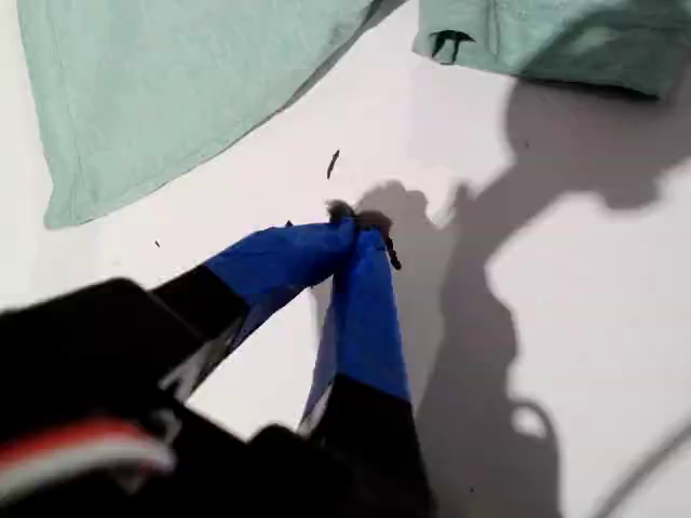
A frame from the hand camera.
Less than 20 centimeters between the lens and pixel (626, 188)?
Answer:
yes
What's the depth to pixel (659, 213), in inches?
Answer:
5.8 inches
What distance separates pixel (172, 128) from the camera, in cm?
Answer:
24.1 centimeters
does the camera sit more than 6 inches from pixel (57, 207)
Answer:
yes
